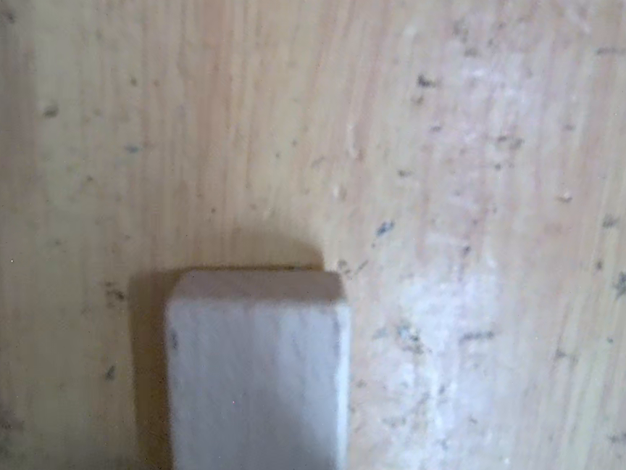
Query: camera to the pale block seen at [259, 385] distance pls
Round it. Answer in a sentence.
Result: The estimated depth of the pale block seen at [259, 385] from the camera is 8 centimeters.
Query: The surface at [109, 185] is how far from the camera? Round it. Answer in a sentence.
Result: The distance from the camera to the surface at [109, 185] is 8 centimeters.
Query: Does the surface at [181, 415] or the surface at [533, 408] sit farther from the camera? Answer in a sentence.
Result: Of the surface at [181, 415] and the surface at [533, 408], the more distant from the viewpoint is the surface at [533, 408].
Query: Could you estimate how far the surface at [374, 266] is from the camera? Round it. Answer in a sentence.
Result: The surface at [374, 266] has a depth from the camera of 9 centimeters.
